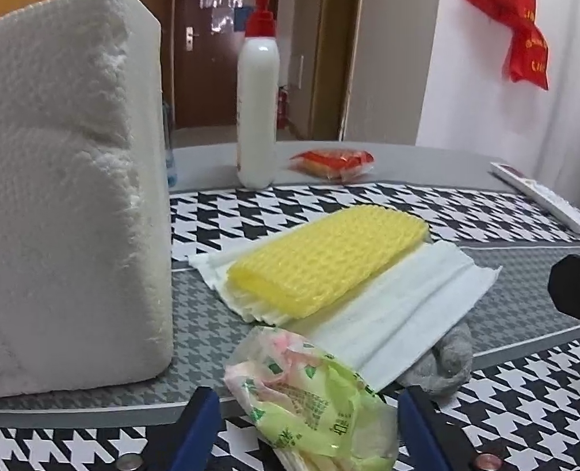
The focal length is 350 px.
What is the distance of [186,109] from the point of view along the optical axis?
11.676ft

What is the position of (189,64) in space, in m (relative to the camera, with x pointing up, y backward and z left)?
(1.837, -3.322, 1.047)

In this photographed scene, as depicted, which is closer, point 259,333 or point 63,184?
point 63,184

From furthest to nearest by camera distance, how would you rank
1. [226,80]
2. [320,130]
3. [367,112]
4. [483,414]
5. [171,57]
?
[226,80]
[171,57]
[320,130]
[367,112]
[483,414]

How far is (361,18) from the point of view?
173.0 centimetres

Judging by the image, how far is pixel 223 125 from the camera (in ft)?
12.23

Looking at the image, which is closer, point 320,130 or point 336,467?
point 336,467

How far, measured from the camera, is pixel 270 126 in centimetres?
31.7

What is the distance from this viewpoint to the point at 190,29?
3.12 metres

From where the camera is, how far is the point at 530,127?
4.511 ft

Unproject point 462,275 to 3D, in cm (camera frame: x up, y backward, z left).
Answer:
(-2.0, -18.4, -9.8)

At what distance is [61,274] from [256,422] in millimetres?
90

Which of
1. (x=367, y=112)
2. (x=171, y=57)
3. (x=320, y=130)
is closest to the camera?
(x=367, y=112)

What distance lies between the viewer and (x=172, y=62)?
10.664 feet

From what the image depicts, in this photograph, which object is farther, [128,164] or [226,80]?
[226,80]

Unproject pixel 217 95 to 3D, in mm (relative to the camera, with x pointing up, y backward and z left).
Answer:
(1529, -3556, 778)

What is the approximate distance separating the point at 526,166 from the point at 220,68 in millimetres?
3050

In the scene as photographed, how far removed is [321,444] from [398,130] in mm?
1563

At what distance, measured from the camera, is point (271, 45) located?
0.29 m

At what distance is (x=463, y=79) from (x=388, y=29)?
485 millimetres

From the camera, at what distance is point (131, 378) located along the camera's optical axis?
0.14 meters

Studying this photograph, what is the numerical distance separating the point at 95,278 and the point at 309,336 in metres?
0.10

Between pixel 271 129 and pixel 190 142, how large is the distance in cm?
308.5
